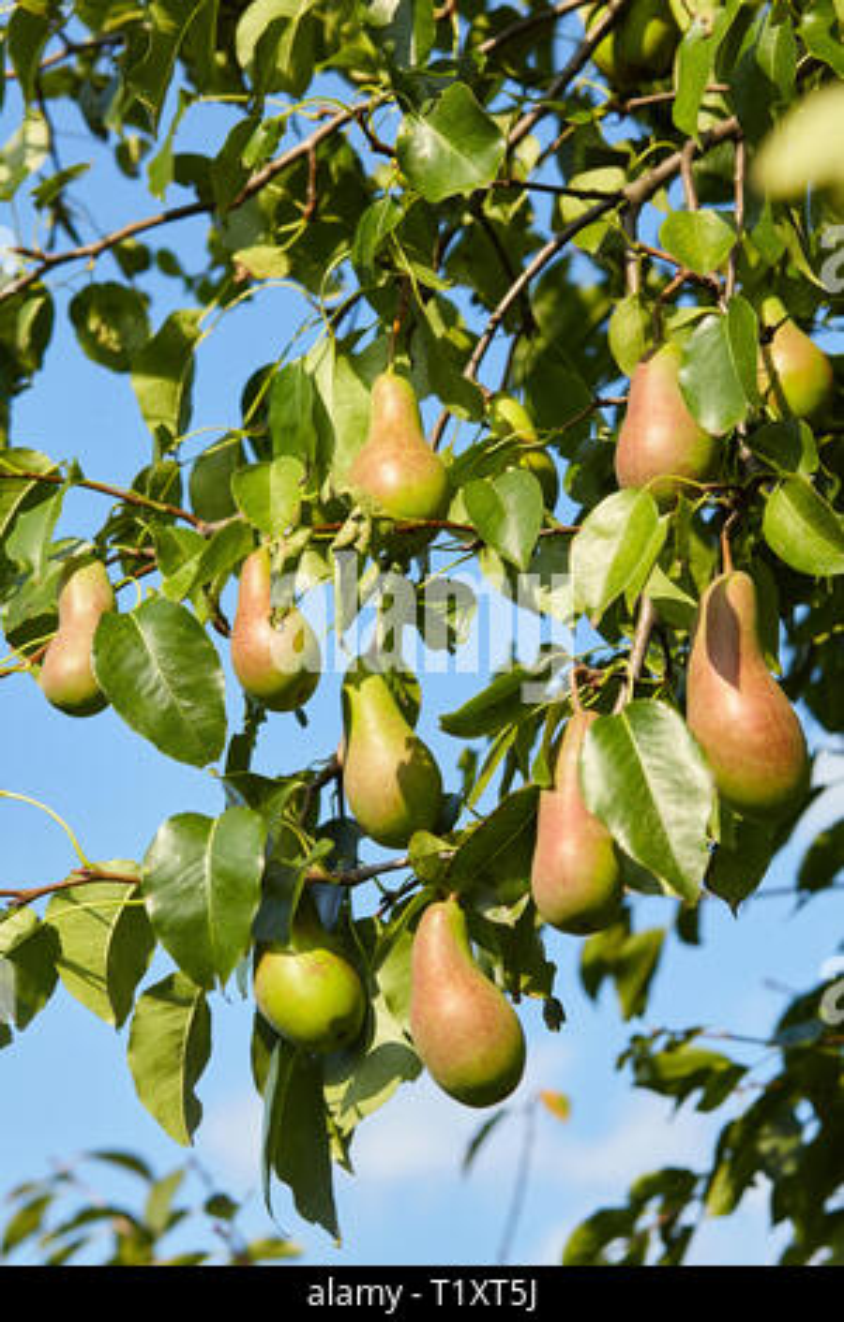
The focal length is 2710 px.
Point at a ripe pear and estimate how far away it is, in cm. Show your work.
Position in the image: (741, 704)
Edge pixels: (715, 580), (769, 814)
Size in the image = √((769 - 715)² + (814 - 580)²) = 240 px
Real size ≈ 10.6 cm
Depth = focal length × real size / size in the image = 2710 × 10.6 / 240 = 119.7 cm
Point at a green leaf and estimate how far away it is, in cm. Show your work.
Position in the image: (651, 791)
Edge pixels: (623, 713), (693, 898)
Size in the image = √((693 - 623)² + (898 - 713)²) = 198 px
Real size ≈ 8.6 cm
Depth = focal length × real size / size in the image = 2710 × 8.6 / 198 = 117.7 cm
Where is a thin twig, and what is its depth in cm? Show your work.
Position in the image: (637, 651)
Edge pixels: (617, 713), (651, 600)
Size in the image = √((651 - 617)² + (713 - 600)²) = 118 px
Real size ≈ 5.6 cm
Depth = focal length × real size / size in the image = 2710 × 5.6 / 118 = 128.6 cm
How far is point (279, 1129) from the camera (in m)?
1.395
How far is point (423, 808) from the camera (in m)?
1.352
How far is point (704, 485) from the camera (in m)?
1.289
